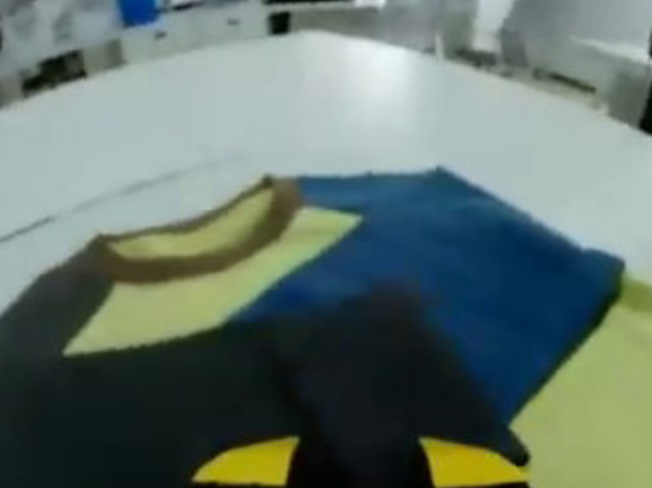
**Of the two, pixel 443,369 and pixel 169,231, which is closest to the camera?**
I'd say pixel 443,369.

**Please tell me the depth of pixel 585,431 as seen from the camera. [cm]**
Around 12.4 cm.

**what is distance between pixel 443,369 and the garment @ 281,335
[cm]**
Approximately 6.3 cm.

